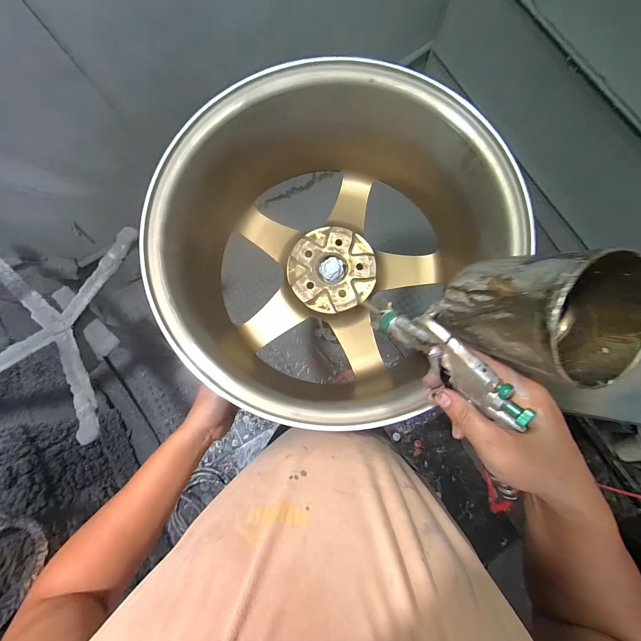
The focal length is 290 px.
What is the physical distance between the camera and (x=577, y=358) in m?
0.190

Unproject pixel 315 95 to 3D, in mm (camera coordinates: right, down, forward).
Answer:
(-7, -332, 434)

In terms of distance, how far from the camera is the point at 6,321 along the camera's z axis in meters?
1.186

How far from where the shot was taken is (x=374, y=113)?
1.471 feet

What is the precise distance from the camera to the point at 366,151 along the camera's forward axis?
0.507 metres

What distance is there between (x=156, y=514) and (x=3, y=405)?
40.67 inches

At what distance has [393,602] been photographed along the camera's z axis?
0.206 metres

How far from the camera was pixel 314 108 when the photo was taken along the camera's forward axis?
0.451 meters

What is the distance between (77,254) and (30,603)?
4.064 ft

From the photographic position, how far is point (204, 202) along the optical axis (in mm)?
464

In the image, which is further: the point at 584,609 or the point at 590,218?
the point at 590,218

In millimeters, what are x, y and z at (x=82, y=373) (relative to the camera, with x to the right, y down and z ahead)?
(-605, 136, 729)

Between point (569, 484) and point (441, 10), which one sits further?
point (441, 10)

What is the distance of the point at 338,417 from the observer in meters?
0.332

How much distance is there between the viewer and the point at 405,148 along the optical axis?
0.472 meters

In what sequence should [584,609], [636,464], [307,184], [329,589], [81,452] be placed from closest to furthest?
[329,589]
[584,609]
[636,464]
[81,452]
[307,184]

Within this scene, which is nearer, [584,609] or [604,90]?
[584,609]

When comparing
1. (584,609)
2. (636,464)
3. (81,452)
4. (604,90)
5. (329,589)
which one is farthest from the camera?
(81,452)

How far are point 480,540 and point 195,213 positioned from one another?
1760 millimetres

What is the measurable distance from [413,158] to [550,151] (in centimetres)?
98.0

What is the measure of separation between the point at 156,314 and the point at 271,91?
0.349m

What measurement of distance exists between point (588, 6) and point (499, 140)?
137.2 cm

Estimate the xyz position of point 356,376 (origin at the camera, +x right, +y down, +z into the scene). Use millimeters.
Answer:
(66, 102, 514)
